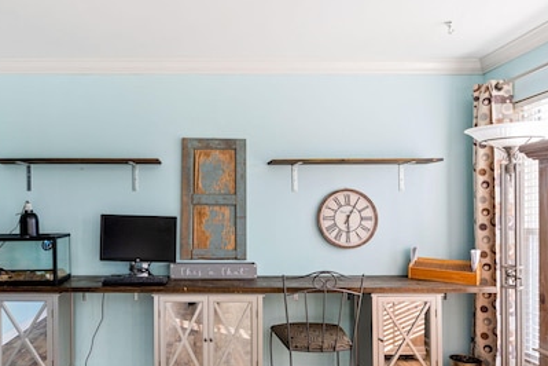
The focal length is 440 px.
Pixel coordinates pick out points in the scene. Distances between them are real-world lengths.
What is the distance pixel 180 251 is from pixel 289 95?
151 centimetres

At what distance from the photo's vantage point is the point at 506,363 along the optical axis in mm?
2857

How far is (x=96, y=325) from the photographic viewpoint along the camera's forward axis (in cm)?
337

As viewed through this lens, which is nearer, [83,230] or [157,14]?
[157,14]

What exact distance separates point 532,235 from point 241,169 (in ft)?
7.01

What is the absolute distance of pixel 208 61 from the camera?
3487 millimetres

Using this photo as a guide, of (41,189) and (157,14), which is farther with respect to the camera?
(41,189)

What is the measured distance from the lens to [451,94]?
373 cm

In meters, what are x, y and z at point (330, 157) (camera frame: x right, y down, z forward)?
(0.44, -0.20, 3.62)

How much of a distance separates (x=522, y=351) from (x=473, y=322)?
2.44 ft

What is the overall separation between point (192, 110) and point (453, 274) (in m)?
2.31

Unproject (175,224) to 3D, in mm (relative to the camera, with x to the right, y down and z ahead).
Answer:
(-767, 323, 3343)

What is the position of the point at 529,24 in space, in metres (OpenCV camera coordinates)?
(1.63, -1.01, 3.01)

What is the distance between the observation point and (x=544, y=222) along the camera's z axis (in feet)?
6.62

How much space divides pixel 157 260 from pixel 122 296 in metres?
0.46

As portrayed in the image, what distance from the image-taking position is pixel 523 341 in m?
2.98

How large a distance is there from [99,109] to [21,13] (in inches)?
39.0

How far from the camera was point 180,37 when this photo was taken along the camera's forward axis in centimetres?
305

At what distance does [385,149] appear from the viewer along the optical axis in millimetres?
3653

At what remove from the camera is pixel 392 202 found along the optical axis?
3636 millimetres
